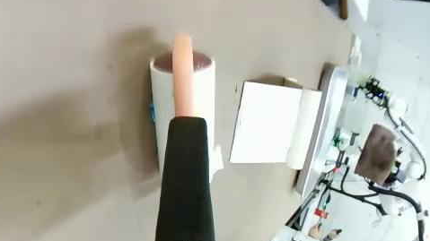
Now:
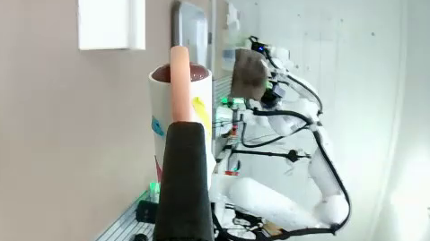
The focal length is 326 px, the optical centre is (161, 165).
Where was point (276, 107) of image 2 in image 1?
[392, 187]
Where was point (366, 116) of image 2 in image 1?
out of view
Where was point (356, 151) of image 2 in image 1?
out of view
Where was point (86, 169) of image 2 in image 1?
out of view
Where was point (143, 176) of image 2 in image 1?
out of view
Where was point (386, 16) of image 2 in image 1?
out of view
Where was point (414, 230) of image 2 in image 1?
out of view
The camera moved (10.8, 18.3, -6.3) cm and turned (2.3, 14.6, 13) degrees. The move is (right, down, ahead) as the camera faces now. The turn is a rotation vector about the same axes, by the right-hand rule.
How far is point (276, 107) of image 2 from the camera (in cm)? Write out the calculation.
In image 1: (392, 187)
Lens distortion: too large to triangulate
Depth ≈ 117.1 cm
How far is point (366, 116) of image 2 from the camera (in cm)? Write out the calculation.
In image 1: out of view, so can't triangulate
Depth ≈ 333.1 cm
